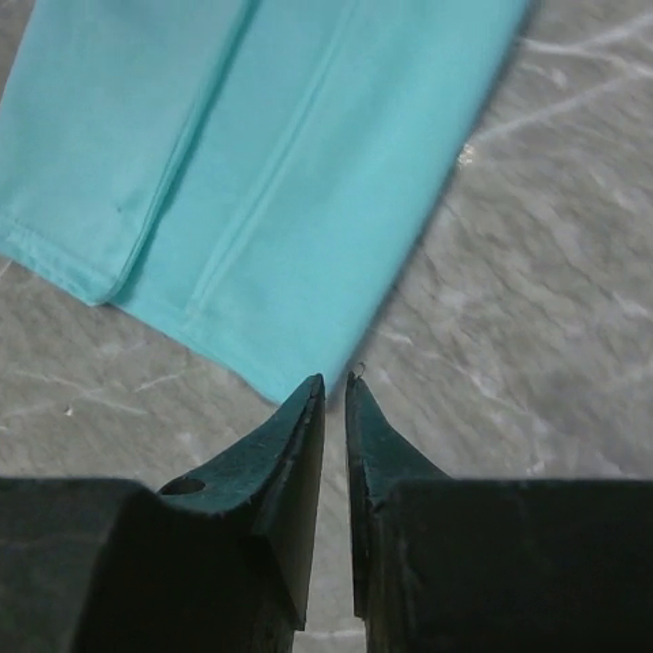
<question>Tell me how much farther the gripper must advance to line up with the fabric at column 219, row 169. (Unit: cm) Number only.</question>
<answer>15.3</answer>
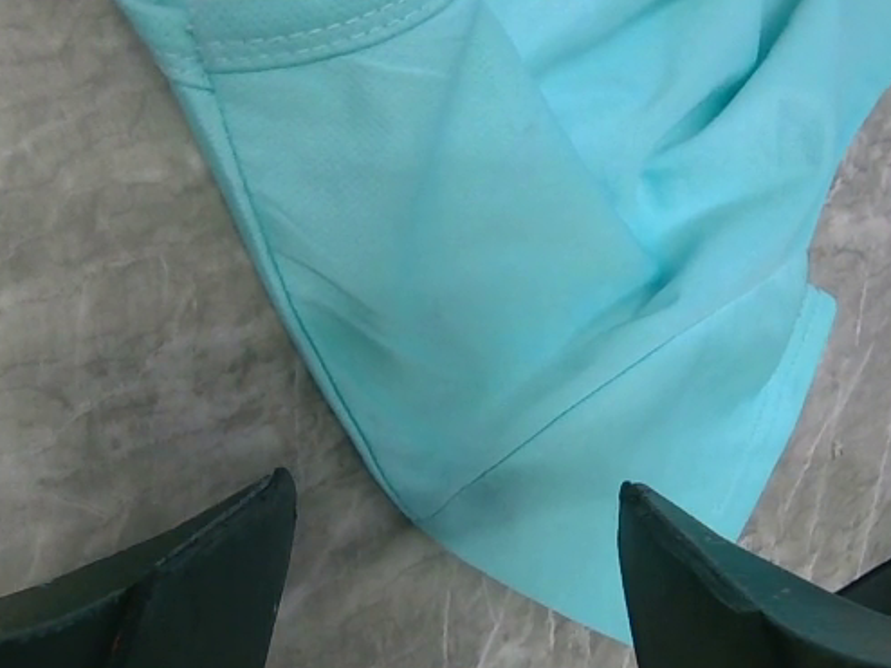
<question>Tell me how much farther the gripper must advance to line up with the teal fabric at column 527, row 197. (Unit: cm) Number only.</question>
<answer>8.7</answer>
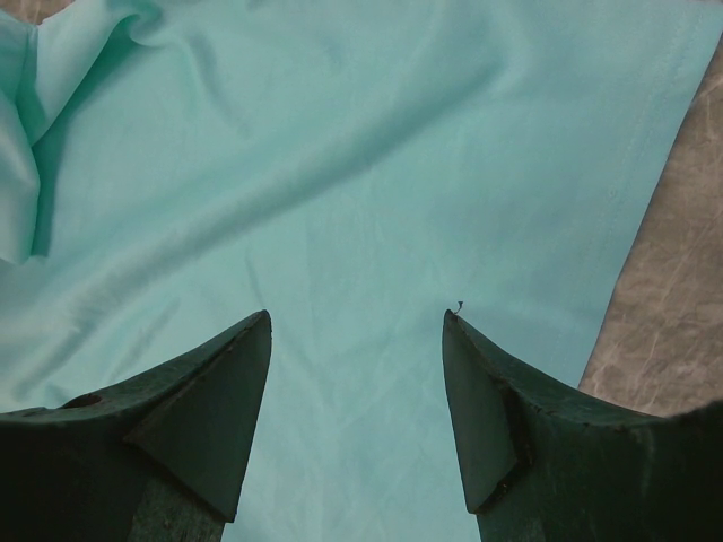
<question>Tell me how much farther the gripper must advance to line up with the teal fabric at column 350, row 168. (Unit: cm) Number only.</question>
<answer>11.8</answer>
